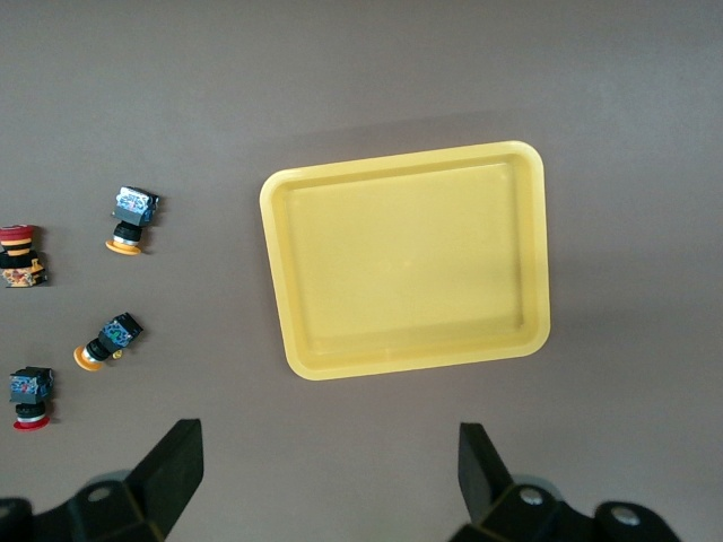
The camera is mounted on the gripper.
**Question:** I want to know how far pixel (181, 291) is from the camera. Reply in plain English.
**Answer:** That's 0.567 metres.

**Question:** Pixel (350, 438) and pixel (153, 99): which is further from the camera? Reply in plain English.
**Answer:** The more distant is pixel (350, 438).

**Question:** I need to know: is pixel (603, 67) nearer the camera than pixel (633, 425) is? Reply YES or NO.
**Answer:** YES

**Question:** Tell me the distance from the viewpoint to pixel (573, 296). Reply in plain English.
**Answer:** It's 0.563 metres away.

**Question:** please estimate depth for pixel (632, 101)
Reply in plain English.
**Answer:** Maybe 0.514 metres.

